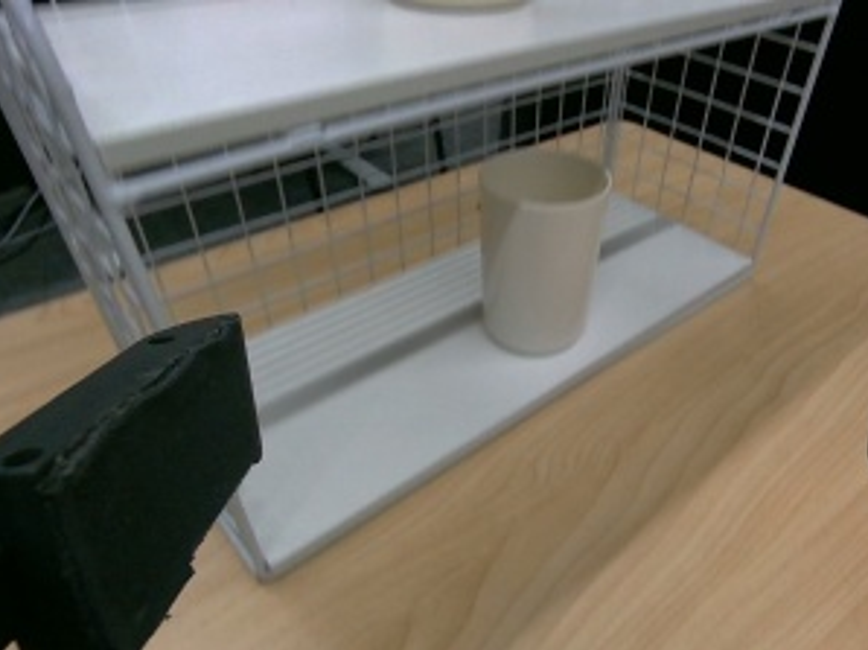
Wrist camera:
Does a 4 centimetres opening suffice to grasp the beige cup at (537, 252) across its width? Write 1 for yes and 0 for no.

0

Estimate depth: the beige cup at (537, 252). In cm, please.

33.0 centimetres

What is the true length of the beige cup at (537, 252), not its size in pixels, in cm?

11.9 centimetres

